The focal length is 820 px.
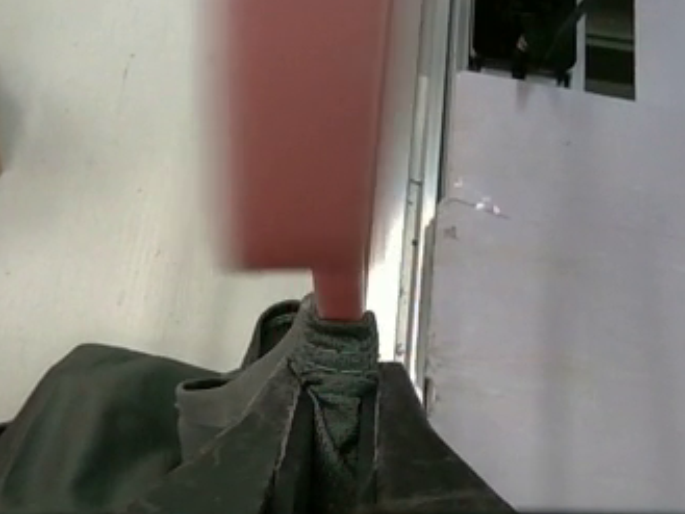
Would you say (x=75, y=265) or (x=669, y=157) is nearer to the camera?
(x=75, y=265)

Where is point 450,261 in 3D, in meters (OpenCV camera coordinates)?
(0.065, 0.003, 0.488)

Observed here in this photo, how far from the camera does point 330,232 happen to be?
10.4cm

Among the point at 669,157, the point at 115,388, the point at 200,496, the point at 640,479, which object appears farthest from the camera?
the point at 669,157

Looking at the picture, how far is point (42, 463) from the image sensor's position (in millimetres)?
395

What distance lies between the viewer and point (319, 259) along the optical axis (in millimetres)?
106

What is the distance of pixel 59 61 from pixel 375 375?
0.442m

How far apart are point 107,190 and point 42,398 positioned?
130 millimetres

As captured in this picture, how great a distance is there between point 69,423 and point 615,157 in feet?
1.192

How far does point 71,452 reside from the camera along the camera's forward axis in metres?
0.396

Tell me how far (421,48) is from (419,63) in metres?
0.014

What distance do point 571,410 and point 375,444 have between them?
39.3 centimetres

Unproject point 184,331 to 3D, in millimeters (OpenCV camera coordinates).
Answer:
(-89, 42, 464)

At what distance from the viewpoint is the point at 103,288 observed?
1.536 ft

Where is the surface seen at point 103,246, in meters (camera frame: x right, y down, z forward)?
(-0.137, -0.006, 0.476)

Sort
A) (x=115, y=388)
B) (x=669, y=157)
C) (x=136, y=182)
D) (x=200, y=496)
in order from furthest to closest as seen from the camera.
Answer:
(x=669, y=157) > (x=136, y=182) > (x=115, y=388) > (x=200, y=496)

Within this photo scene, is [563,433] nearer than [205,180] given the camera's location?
Yes

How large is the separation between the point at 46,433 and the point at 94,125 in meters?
0.191

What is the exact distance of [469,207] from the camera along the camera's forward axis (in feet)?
1.644

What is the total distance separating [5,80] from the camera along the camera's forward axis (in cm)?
50.4

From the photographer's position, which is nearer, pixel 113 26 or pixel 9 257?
pixel 9 257

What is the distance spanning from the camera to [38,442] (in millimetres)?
403

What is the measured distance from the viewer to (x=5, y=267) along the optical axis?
1.533ft
